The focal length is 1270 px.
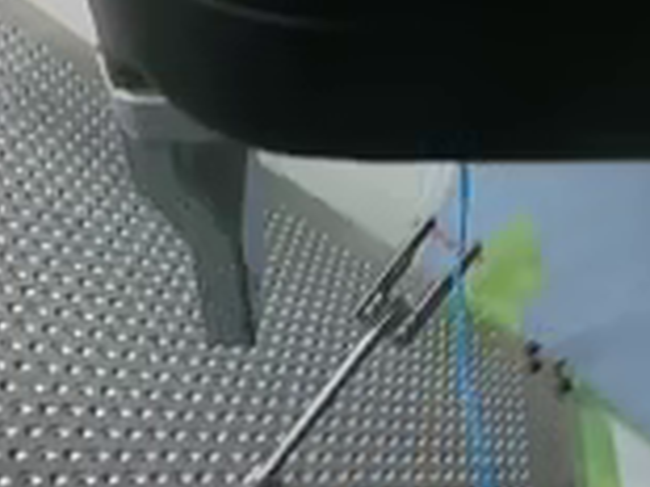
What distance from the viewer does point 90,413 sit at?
0.603 meters

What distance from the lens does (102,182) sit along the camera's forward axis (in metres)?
0.803

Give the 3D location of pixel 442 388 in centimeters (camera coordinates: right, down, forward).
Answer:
(7.9, 9.8, 85.5)

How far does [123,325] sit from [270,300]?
14.5cm

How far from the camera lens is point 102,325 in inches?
26.39

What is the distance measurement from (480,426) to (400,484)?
140mm

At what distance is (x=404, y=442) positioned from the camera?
0.759 meters

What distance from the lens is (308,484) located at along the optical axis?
0.660m

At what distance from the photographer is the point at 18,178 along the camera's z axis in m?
0.744

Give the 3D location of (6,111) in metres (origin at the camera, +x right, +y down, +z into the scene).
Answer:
(-0.198, -0.082, 0.806)

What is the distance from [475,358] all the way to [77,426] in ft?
1.354

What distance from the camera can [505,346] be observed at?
0.991m

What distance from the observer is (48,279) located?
0.677m

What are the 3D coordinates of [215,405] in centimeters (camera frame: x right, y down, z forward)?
(-5.7, 8.5, 67.3)

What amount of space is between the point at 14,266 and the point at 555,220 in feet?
2.509

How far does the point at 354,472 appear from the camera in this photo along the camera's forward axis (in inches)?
27.51
